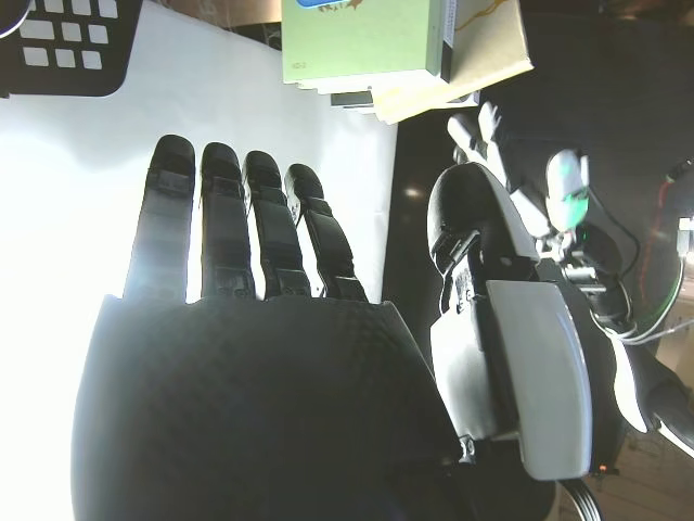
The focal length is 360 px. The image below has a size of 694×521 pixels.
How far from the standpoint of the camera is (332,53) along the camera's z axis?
1.158 feet

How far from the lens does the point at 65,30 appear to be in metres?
0.287

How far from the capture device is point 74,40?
29.1cm

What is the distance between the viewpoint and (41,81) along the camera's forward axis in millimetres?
287

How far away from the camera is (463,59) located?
36.2 centimetres

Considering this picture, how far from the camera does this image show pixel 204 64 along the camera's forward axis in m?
0.443

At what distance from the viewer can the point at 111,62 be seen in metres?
0.303
